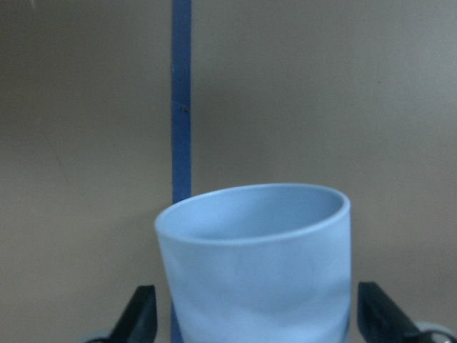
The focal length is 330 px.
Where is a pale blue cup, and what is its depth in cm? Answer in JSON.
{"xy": [258, 264], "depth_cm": 13.6}
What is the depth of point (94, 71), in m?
0.177
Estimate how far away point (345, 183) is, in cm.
19.0
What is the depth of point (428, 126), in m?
0.191
